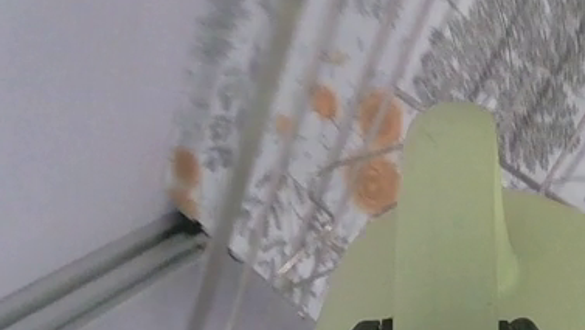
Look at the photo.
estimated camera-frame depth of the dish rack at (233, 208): 18.7 in
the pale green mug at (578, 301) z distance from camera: 4.8 in
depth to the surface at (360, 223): 15.9 in
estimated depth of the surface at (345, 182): 15.8 in
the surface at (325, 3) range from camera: 14.4 in
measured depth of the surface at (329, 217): 16.5 in
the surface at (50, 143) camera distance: 16.3 in
